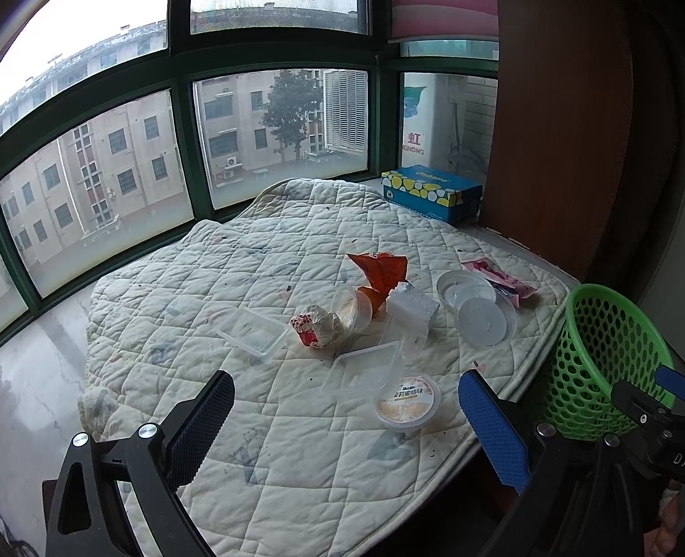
**Question:** Need depth of pixel (514, 359) from the camera.
**Answer:** Roughly 0.30 m.

**Question:** Which of these is closer to the viewer: pixel (454, 315) or pixel (249, 110)?
**Answer:** Going with pixel (454, 315).

**Question:** Range to pixel (201, 202)?
**Answer:** Roughly 0.64 m from the viewpoint.

**Question:** At what distance from the camera does pixel (341, 216) appear?
**Answer:** I'd estimate 0.65 m.

